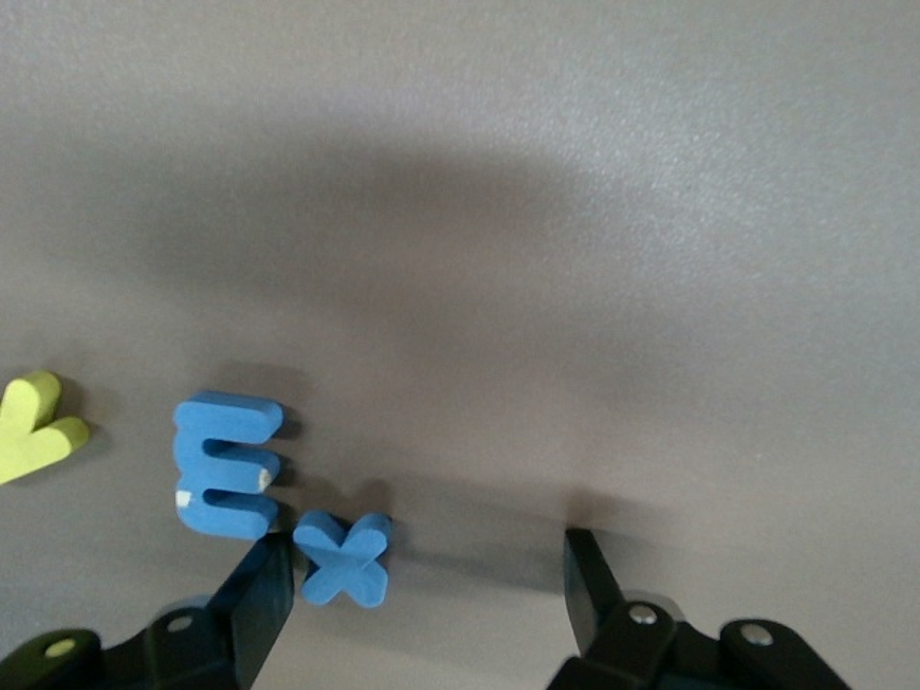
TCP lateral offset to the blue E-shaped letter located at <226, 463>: 4.8 centimeters left
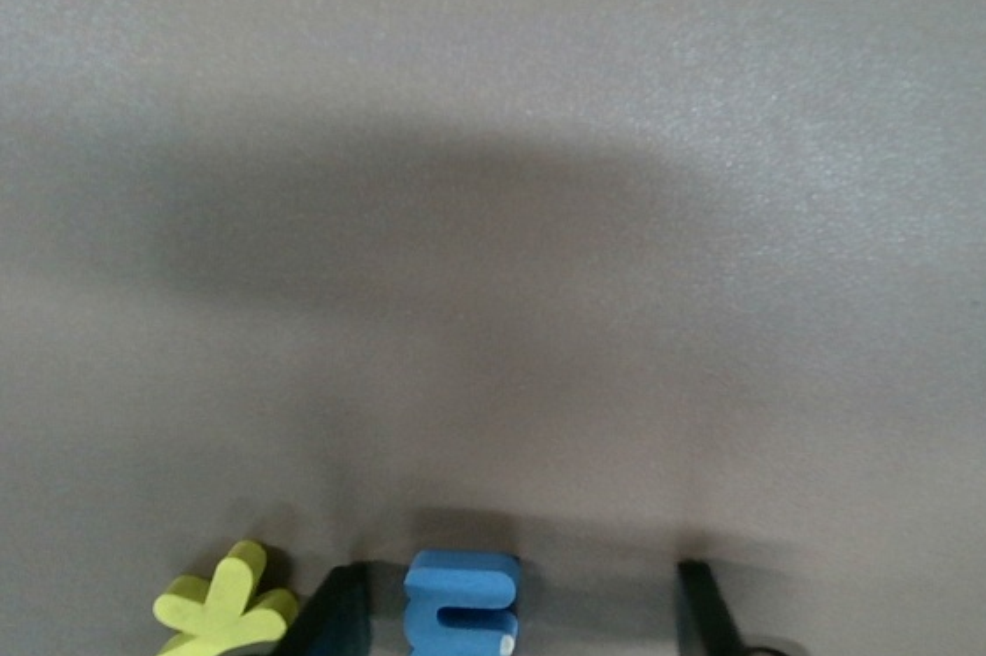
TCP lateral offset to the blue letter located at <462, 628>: 1.2 centimeters left
